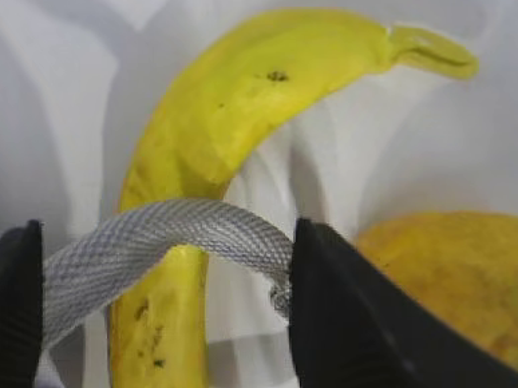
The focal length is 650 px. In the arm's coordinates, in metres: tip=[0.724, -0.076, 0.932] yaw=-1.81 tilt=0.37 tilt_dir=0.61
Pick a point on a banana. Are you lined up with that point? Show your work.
Banana: at (200, 143)
Where the gripper would land: (221, 183)
Gap right in the picture ≈ -0.007 m
Gap up in the picture ≈ 0.011 m
Picture right, in the arm's axes = (cos(yaw), sin(yaw)) = (cos(-1.81), sin(-1.81)) = (-0.237, -0.972)
Picture up, in the arm's axes = (-sin(yaw), cos(yaw)) = (0.972, -0.237)
Move = gap right × picture right + gap up × picture up = -0.007 × (-0.237, -0.972) + 0.011 × (0.972, -0.237) = (0.012, 0.004) m
New position = tip + move = (0.724, -0.076) + (0.012, 0.004) = (0.736, -0.072) m
Distance to move = √(0.012² + 0.004²) = 0.013 m
Lined up (within 0.02 m)? 0.013 < 0.02, so yes
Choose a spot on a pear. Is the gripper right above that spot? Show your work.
Pear: at (487, 292)
Where the gripper would land: (221, 183)
Gap right in the picture ≈ 0.067 m
Gap up in the picture ≈ -0.023 m
Picture right, in the arm's axes = (cos(yaw), sin(yaw)) = (cos(-1.81), sin(-1.81)) = (-0.237, -0.972)
Picture up, in the arm's axes = (-sin(yaw), cos(yaw)) = (0.972, -0.237)
Move = gap right × picture right + gap up × picture up = 0.067 × (-0.237, -0.972) + (-0.023) × (0.972, -0.237) = (-0.038, -0.060) m
New position = tip + move = (0.724, -0.076) + (-0.038, -0.060) = (0.686, -0.136) m
Distance to move = √((-0.038)² + (-0.060)²) = 0.071 m
Lined up (within 0.02 m)? 0.071 ≥ 0.02, so no
